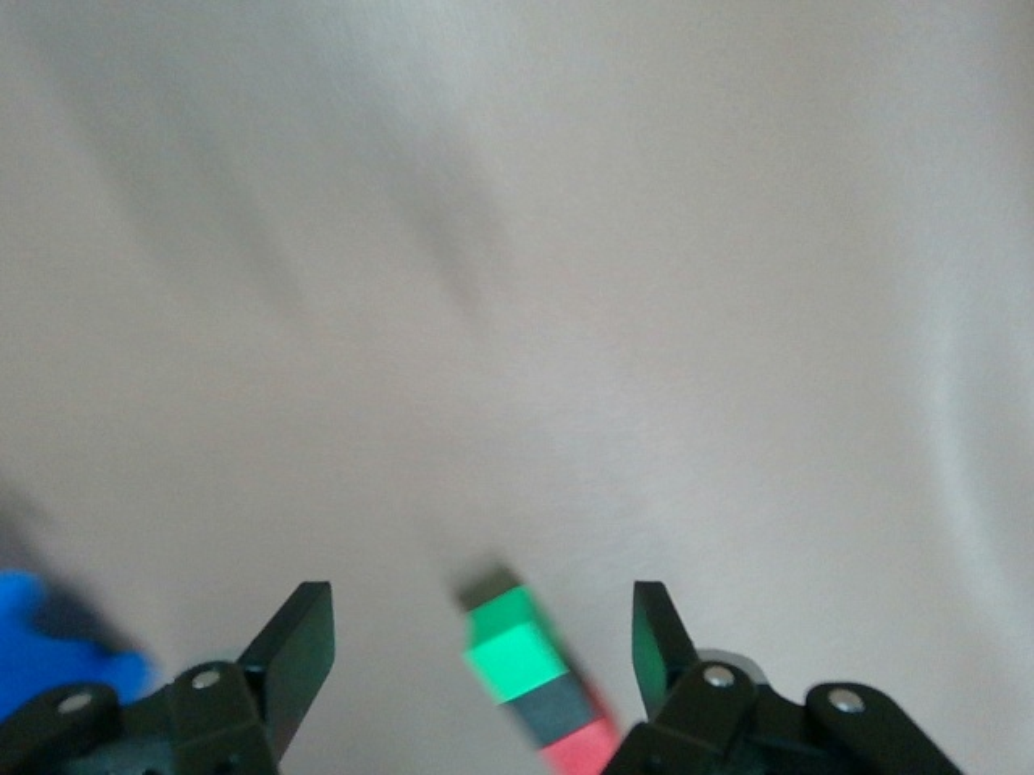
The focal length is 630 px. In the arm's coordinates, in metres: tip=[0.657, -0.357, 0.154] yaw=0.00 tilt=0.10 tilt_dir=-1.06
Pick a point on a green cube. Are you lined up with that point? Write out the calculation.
Green cube: at (514, 654)
Where the gripper would land: (486, 462)
Offset right in the picture: about 0.012 m
Offset up in the picture: about -0.090 m
Picture right, in the arm's axes = (cos(yaw), sin(yaw)) = (cos(0.00), sin(0.00)) = (1.000, 0.000)
Picture up, in the arm's axes = (-sin(yaw), cos(yaw)) = (0.000, 1.000)
Move = offset right * picture right + offset up * picture up = 0.012 * (1.000, 0.000) + (-0.090) * (0.000, 1.000) = (0.012, -0.090) m
New position = tip + move = (0.657, -0.357) + (0.012, -0.090) = (0.669, -0.447) m
Length of the move = sqrt(0.012^2 + (-0.090)^2) = 0.091 m
Lined up (within 0.02 m)? 0.091 >= 0.02, so no
